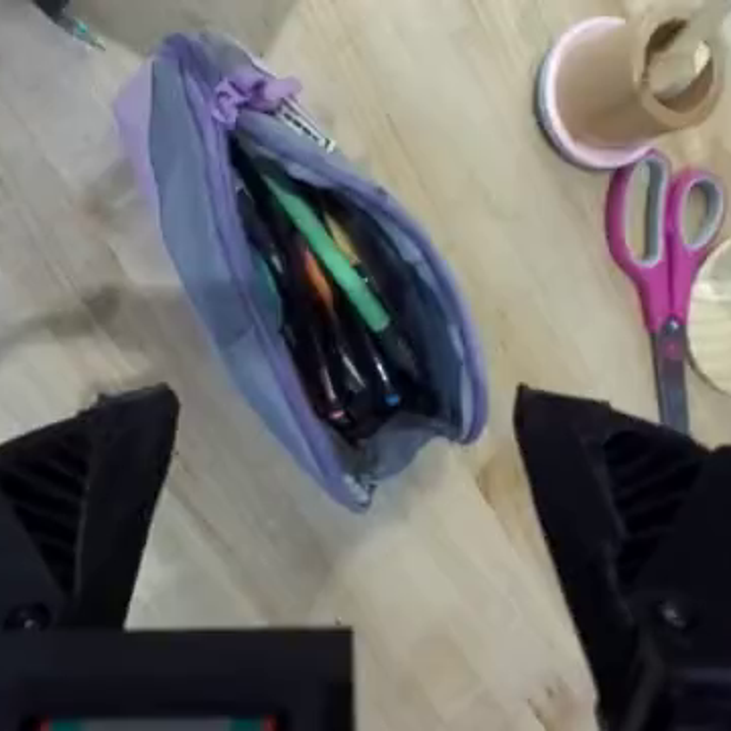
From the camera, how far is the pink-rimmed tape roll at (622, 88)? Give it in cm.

The depth is 35.4 centimetres.

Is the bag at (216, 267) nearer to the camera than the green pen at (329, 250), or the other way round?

The bag is in front.

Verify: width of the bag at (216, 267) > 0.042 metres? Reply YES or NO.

YES

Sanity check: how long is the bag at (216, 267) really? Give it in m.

Looks like 0.210 metres.

